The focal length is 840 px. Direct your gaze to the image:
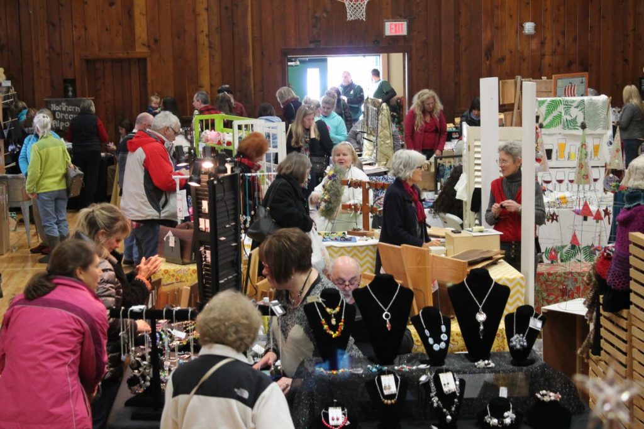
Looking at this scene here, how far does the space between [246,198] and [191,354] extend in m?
2.49

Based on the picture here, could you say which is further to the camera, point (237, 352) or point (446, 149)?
point (446, 149)

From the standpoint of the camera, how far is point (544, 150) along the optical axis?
707 centimetres

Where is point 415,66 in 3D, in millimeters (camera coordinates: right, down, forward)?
(1401, -2226, 12594)

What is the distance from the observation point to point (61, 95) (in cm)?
1236

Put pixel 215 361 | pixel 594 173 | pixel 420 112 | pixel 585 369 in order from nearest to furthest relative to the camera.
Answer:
pixel 215 361 → pixel 585 369 → pixel 594 173 → pixel 420 112

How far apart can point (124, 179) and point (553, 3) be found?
8.78 m

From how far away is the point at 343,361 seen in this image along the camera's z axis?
343cm

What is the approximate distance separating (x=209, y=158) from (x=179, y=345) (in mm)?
942

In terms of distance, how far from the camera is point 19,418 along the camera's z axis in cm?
293

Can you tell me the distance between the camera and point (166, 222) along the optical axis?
622 centimetres

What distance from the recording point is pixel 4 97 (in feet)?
36.6

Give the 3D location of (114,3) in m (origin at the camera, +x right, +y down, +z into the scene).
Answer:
(-3.03, -3.09, 12.29)

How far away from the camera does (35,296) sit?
3025 millimetres

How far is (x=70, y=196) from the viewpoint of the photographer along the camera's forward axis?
8086 mm

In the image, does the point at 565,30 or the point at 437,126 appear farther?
the point at 565,30

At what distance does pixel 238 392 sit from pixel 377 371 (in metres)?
1.08

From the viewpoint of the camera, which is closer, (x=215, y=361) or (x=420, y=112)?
(x=215, y=361)

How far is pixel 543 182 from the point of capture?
6.84 meters

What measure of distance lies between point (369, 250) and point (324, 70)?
27.0 feet

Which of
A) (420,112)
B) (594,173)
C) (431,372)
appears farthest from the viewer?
(420,112)

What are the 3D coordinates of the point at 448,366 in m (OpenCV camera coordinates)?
(0.52, 0.62, 3.42)

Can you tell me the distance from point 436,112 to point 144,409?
246 inches
